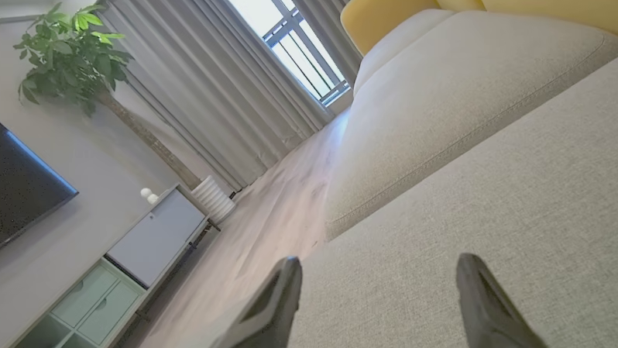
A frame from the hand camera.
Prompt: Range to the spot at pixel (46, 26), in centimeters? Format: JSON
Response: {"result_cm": 314.7}

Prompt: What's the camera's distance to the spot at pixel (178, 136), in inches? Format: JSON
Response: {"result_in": 167.0}

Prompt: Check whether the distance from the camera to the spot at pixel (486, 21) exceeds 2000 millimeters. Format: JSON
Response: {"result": false}

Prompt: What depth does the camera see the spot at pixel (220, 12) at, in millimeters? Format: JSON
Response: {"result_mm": 3765}

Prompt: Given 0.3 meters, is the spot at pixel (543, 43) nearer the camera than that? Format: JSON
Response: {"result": false}

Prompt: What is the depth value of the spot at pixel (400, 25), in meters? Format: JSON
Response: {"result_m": 2.265}

